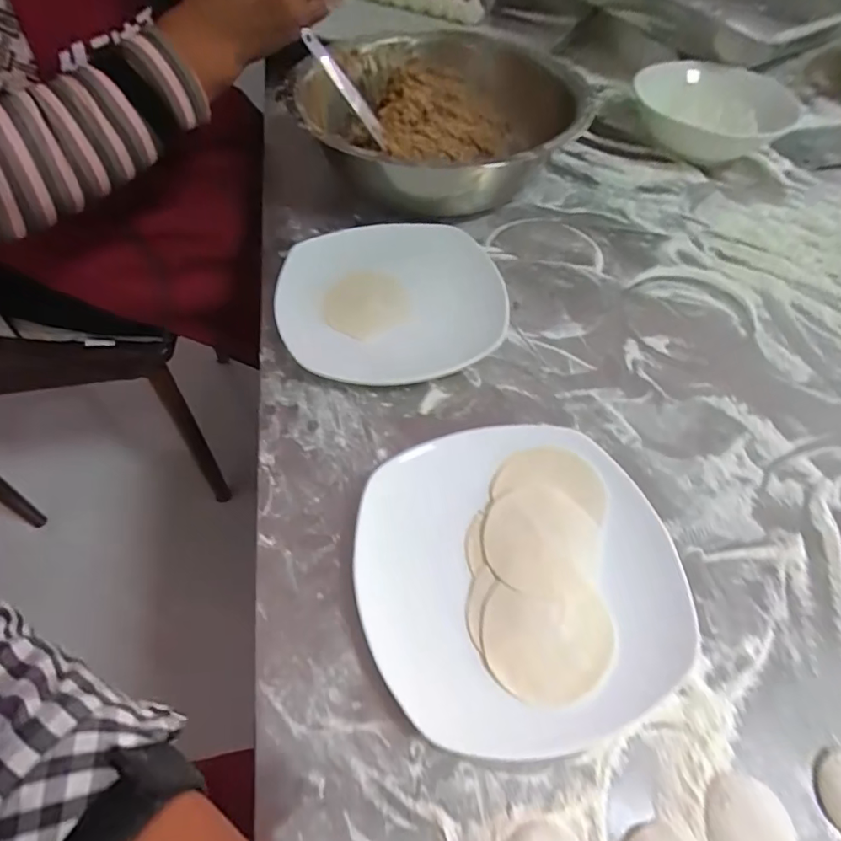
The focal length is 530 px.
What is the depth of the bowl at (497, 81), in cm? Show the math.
Opposite edges: (302, 123), (591, 92)
Actual size: about 30.1 cm
Apparent size = sqrt((591 - 302)^2 + (123 - 92)^2) = 291 px
Depth = focal length * actual size / apparent size = 530 * 30.1 / 291 = 54.8 cm
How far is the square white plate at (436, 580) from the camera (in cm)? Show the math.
Opposite edges: (355, 601), (695, 603)
Actual size: about 19.8 cm
Apparent size = sqrt((695 - 355)^2 + (603 - 601)^2) = 340 px
Depth = focal length * actual size / apparent size = 530 * 19.8 / 340 = 30.9 cm
